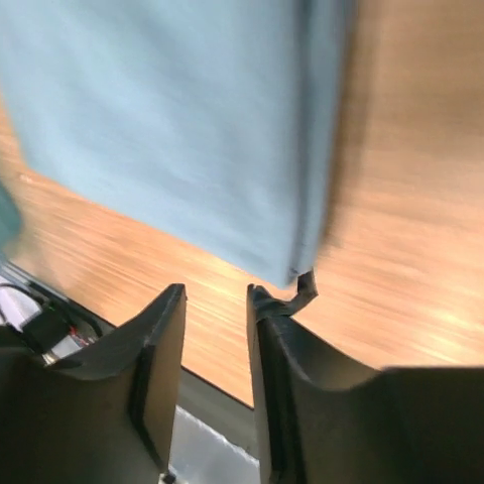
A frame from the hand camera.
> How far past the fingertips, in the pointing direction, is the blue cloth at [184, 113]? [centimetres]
8.9 centimetres
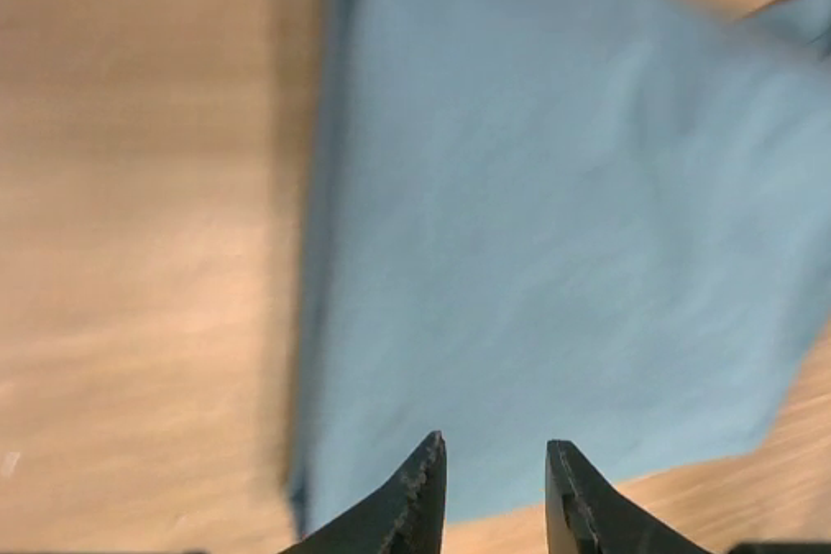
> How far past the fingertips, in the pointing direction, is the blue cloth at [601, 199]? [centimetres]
13.1 centimetres
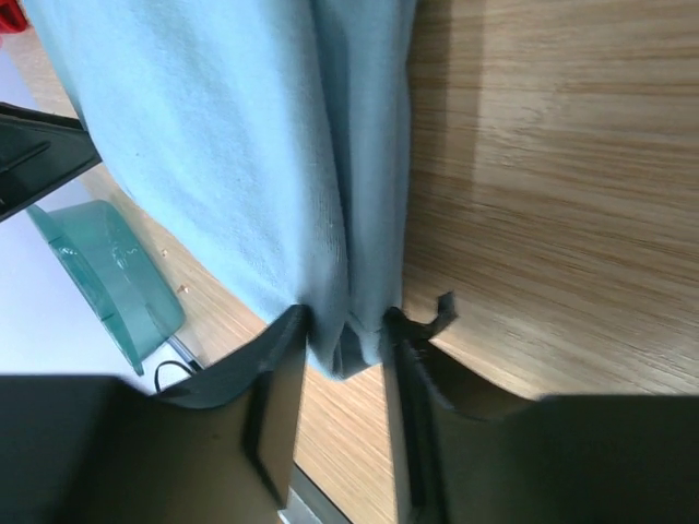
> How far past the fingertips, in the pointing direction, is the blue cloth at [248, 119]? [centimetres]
4.4 centimetres
